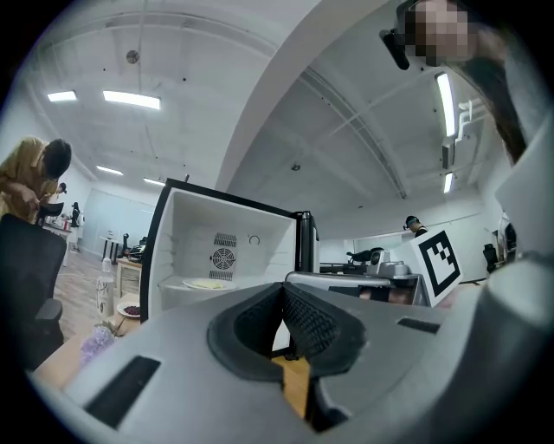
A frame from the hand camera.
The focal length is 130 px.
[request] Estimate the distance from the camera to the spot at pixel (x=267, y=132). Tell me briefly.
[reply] Around 2.24 metres.
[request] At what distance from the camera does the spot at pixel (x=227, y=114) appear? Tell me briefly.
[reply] Roughly 1.99 metres from the viewpoint.
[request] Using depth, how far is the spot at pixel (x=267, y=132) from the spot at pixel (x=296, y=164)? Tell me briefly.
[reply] My estimate is 0.92 metres.
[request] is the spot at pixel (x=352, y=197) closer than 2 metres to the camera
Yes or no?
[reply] No
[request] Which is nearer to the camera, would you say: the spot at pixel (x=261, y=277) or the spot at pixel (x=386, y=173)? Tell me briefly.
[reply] Looks like the spot at pixel (x=261, y=277).
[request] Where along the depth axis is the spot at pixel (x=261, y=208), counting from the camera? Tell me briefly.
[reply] I'd say 0.37 metres.
